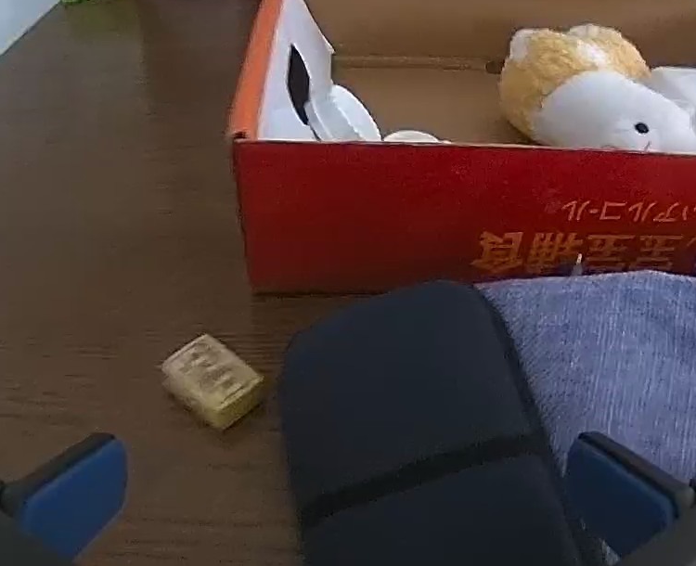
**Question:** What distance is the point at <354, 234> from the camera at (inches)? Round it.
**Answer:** Roughly 10 in from the viewpoint.

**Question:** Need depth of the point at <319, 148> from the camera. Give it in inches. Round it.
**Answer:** Somewhere near 9 in.

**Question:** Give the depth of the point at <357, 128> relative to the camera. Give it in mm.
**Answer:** Its depth is about 325 mm.

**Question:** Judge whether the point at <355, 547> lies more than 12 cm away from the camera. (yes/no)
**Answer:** Yes

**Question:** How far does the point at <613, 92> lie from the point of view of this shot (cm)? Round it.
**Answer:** Around 31 cm.

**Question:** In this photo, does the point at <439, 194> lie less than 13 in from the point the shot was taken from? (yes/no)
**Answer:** Yes

